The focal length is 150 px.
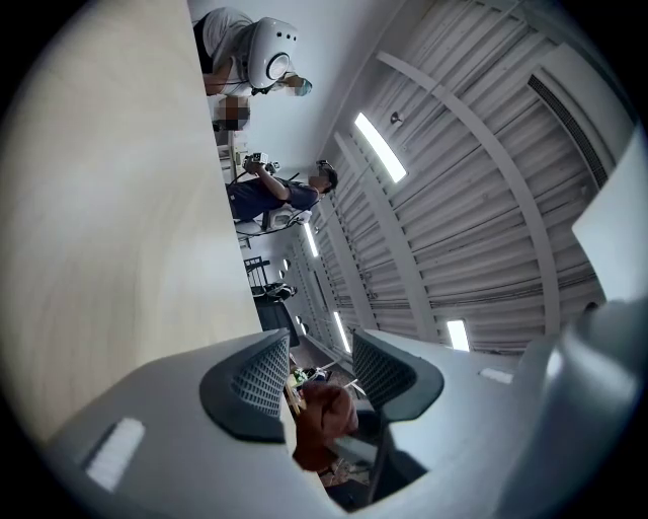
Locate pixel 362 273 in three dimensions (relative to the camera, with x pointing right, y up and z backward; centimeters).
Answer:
(98.9, -42.7, -363.7)

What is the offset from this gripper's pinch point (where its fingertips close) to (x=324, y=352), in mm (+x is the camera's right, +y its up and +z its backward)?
(54, -2999, -4224)

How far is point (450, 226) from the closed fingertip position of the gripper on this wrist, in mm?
2315

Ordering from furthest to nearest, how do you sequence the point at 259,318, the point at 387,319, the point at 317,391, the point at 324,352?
the point at 324,352, the point at 387,319, the point at 259,318, the point at 317,391

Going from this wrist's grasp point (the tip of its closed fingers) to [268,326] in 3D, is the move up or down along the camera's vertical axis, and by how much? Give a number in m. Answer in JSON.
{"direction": "down", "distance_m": 0.556}

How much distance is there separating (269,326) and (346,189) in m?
3.312

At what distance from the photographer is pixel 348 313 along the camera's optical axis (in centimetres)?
439.6

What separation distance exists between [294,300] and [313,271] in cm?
108.8

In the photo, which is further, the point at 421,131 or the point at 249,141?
the point at 249,141

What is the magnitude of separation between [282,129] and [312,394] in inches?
140.41

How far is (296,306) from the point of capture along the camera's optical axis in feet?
14.801

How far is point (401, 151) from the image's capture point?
197.4cm

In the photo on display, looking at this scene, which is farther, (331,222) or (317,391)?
(331,222)

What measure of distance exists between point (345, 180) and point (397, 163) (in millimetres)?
2052

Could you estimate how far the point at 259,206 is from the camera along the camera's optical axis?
3.259 ft

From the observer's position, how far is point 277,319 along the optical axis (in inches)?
50.67

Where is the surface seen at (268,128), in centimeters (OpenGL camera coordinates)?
(-101.8, 242.1, -229.7)

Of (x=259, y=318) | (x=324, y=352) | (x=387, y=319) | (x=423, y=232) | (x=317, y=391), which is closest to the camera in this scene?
(x=317, y=391)

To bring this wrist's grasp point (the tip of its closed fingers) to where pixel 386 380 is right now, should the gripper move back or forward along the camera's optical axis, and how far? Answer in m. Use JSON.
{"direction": "back", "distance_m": 0.054}

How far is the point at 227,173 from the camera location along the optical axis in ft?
8.410

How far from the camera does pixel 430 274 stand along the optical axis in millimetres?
2044

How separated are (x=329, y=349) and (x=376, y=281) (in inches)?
107.08

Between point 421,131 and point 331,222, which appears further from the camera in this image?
point 331,222

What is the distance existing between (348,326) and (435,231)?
11.636 ft

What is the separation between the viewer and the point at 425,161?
169.6cm

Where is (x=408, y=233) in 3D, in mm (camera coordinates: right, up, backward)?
(1406, 362, -2284)

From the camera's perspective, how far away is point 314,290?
4509 millimetres
